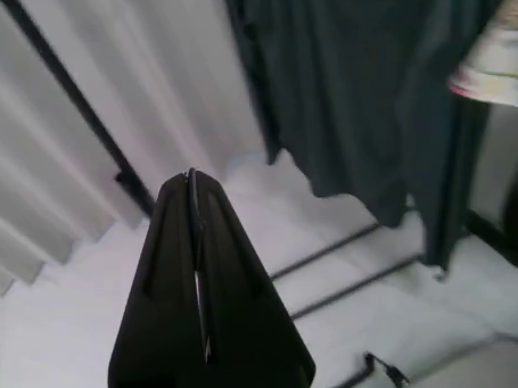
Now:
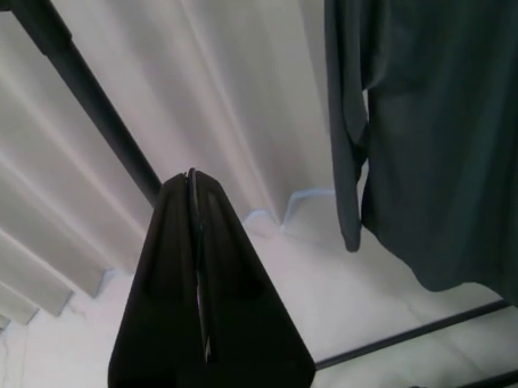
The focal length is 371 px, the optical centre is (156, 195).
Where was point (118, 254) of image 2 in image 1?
[82, 222]
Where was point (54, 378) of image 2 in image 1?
[31, 335]
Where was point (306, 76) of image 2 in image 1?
[224, 52]
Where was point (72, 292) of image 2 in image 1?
[44, 262]
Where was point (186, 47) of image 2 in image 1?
[122, 30]
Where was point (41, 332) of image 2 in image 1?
[17, 301]
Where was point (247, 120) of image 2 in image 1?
[180, 91]
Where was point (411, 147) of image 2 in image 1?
[268, 77]
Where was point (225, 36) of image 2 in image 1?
[153, 20]
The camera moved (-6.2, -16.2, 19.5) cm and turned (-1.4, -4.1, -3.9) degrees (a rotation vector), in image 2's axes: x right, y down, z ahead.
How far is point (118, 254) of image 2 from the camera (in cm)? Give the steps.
Same point in image 1: (82, 222)
Lens distortion: small
Corrected for the turn = (82, 222) rotated by (1.4, 4.1, 3.9) degrees = (108, 209)
Disparity in y = 209 - 254 = -45 px
Pixels from centre = 209 - 195 = 14 px
Depth = (focal length * move down - pixels from centre * move ahead) / disparity = (371 * (-16.2) - 14 * 19.5) / (-45) = (-6010.2 - 273) / (-45) = -6283.2 / (-45) = 139.6 cm
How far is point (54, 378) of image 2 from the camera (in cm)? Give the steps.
Same point in image 1: (31, 335)
Lens distortion: small
Corrected for the turn = (31, 335) rotated by (1.4, 4.1, 3.9) degrees = (52, 314)
Disparity in y = 314 - 378 = -64 px
Pixels from centre = 314 - 195 = 119 px
Depth = (focal length * move down - pixels from centre * move ahead) / disparity = (371 * (-16.2) - 119 * 19.5) / (-64) = (-6010.2 - 2320.5) / (-64) = -8330.7 / (-64) = 130.2 cm
